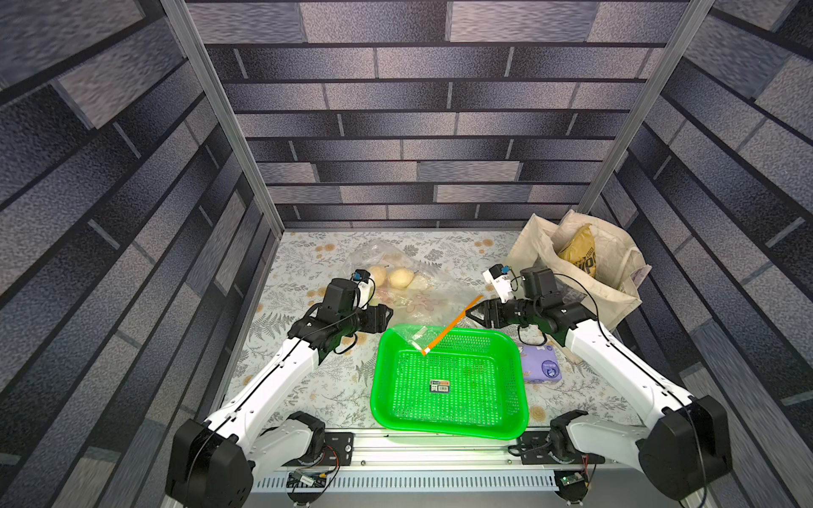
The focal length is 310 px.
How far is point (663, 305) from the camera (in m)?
0.82
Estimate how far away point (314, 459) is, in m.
0.68
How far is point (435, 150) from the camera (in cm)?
101.3
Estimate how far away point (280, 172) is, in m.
1.06
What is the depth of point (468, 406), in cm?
81.9
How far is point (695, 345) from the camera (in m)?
0.73
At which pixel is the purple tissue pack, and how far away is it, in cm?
(541, 363), 82.8 cm
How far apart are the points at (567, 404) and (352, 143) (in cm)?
98.9
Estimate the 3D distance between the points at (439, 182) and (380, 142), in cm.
25.9
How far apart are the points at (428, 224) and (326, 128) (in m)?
0.53
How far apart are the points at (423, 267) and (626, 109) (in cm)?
78.5
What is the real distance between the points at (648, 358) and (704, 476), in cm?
55.0
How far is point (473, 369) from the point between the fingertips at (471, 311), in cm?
19.5
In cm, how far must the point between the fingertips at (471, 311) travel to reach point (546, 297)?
21.6
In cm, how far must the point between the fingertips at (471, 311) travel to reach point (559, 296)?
23.0
